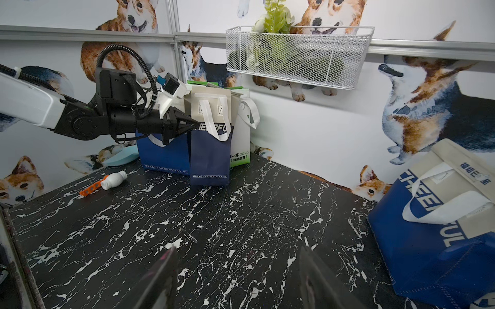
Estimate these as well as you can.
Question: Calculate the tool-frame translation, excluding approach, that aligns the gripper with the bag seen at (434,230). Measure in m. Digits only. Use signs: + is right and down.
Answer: (0.354, 0.166)

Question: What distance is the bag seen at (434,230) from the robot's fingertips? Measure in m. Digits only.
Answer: 0.426

